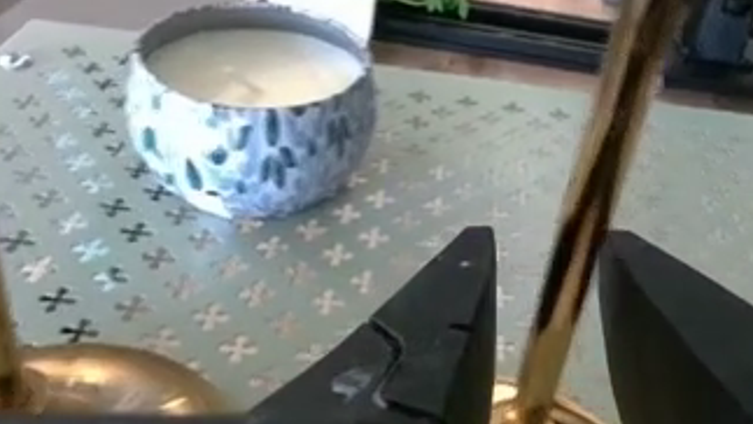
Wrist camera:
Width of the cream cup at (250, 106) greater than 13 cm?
nope
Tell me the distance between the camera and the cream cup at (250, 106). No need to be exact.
18 cm
